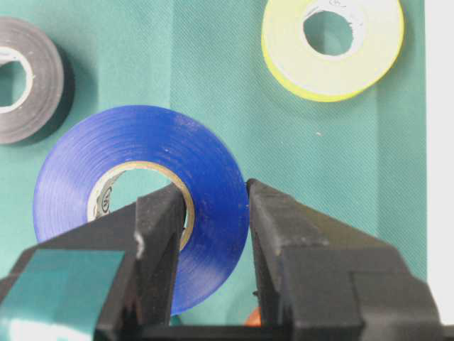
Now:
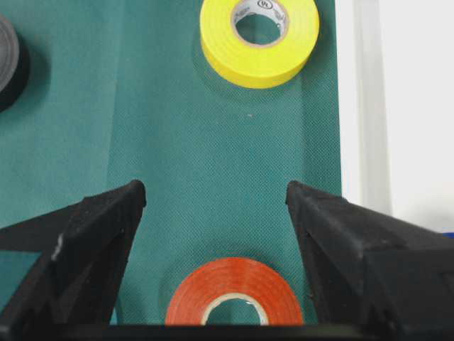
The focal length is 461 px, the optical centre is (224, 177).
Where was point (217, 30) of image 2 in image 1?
[283, 40]
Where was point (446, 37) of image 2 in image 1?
out of view
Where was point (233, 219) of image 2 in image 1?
hidden
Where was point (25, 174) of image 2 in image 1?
hidden
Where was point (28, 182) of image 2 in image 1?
hidden
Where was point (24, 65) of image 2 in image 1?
[69, 84]
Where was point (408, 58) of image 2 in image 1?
out of view
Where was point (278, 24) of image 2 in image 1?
[351, 24]
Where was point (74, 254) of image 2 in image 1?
on the gripper
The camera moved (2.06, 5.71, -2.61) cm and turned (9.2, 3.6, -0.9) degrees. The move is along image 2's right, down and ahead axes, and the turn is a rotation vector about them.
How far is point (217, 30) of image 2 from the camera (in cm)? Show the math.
Same point in image 1: (283, 40)
Lens distortion: small
Without the rotation = (283, 40) rotated by (-9.2, -3.6, 0.9) degrees = (254, 119)
Parallax in y = 119 - 30 = 89 px
Pixels from centre = 119 - 177 = -58 px
Depth = (focal length × move down - pixels from centre × move ahead) / parallax = (461 × 5.71 - (-58) × (-2.61)) / 89 = (2632.31 - 151.38) / 89 = 2480.93 / 89 = 27.9 cm
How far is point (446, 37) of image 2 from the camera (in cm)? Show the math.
Same point in image 1: out of view, so can't triangulate
Depth by eye ≈ 30.3 cm
